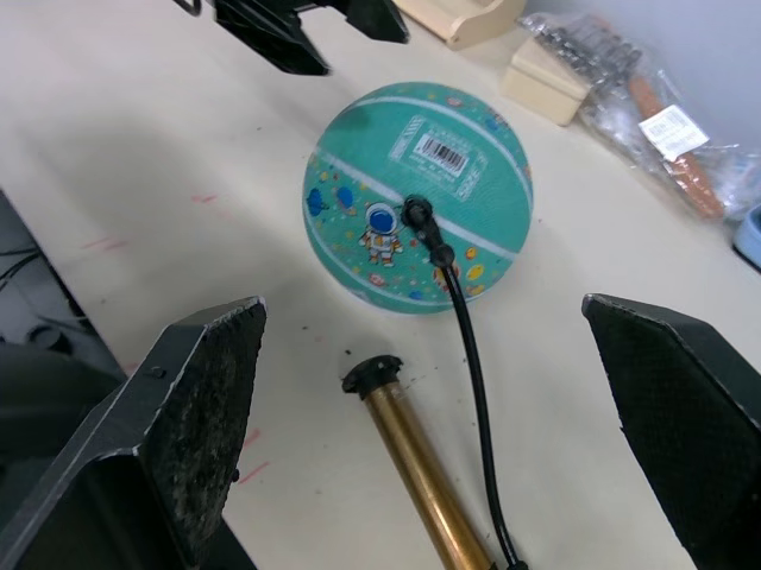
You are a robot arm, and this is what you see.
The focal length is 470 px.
To fit around the white label at (x=670, y=130), the fingers should spread 5.1 cm.
